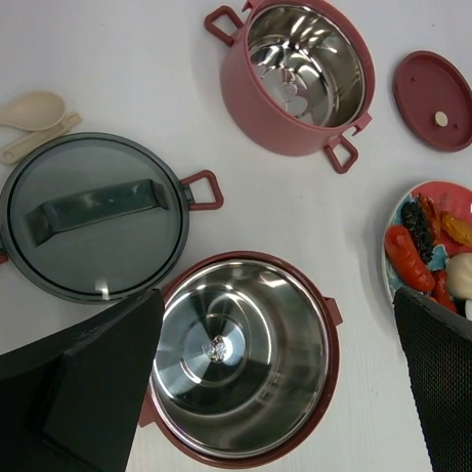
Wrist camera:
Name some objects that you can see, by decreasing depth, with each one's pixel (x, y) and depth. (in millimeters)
black toy food: [414, 219], 446 mm
red sausage: [401, 252], 411 mm
red stainless steel pot: [254, 112], 378 mm
red stainless steel pot: [153, 411], 239 mm

